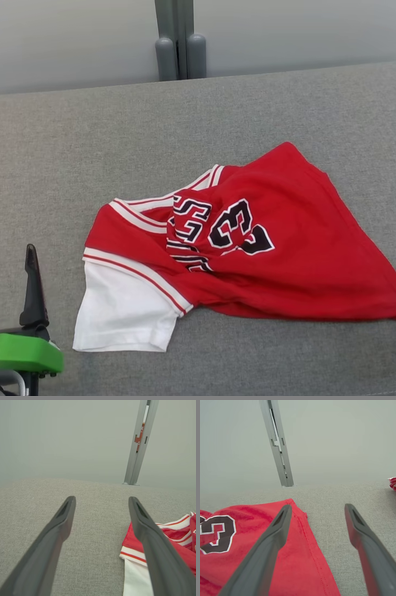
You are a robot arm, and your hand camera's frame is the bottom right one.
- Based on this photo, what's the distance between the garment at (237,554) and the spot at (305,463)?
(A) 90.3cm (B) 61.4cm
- B
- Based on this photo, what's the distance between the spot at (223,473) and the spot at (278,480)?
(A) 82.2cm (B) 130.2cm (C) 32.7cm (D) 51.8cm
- C
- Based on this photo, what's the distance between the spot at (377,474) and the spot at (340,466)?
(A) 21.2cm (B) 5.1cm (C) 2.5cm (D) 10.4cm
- A
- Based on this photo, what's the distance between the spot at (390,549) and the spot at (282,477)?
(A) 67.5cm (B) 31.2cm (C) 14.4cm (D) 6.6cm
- A
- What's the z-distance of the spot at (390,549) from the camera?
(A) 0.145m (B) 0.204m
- B
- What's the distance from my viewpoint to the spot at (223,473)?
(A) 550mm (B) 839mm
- B
